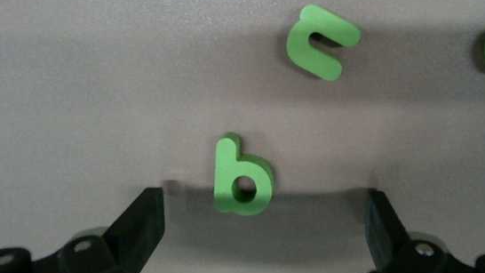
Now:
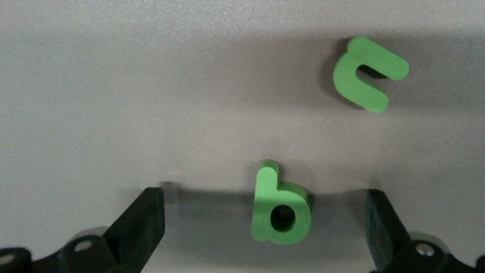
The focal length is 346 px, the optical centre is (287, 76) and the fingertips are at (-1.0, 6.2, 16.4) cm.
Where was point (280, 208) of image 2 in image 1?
[241, 179]
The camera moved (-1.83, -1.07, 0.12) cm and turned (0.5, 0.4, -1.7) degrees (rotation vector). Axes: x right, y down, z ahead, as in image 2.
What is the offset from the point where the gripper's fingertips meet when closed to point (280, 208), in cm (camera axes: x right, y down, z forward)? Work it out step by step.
Same point in image 1: (241, 179)
Lens distortion: small
Corrected for the turn = (241, 179) rotated by (-0.5, -0.4, 1.7) degrees = (235, 181)
Shift in x = 235 - 280 = -45 px
Pixels from centre = 235 - 287 = -52 px
Depth = (focal length * move right - pixels from centre * move ahead) / shift = (346 * (-1.83) - (-52) * 0.12) / (-45) = (-633.18 - (-6.24)) / (-45) = -626.94 / (-45) = 13.9 cm
Right of the camera = (x - centre x) * depth / focal length = (280 - 287) * 13.9 / 346 = -0.3 cm
Down from the camera = (y - centre y) * depth / focal length = (208 - 76) * 13.9 / 346 = 5.3 cm
From the fingertips = (right, down, depth) - fingertips = (-0.3, 5.3, 13.9) - (-1.0, 6.2, 16.4) = (0.7, -0.9, -2.5) cm
Between the fingers? maybe
